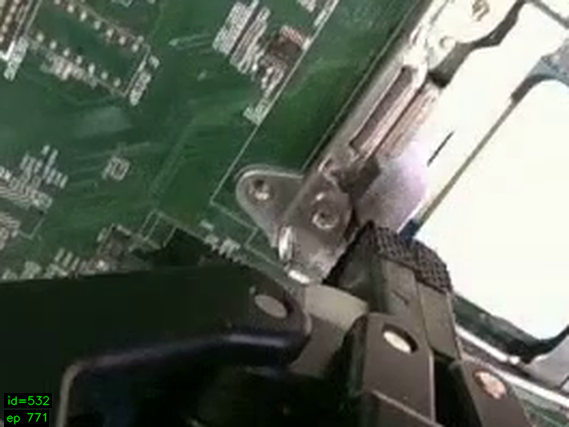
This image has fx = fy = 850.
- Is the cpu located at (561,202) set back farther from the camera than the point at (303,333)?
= yep
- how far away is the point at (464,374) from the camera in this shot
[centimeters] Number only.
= 12.4
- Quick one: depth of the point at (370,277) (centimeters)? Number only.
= 14.6
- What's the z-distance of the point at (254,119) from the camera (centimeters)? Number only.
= 16.6
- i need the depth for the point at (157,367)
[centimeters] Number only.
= 9.7
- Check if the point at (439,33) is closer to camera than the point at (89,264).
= yep
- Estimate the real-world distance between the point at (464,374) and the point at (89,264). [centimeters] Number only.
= 9.0
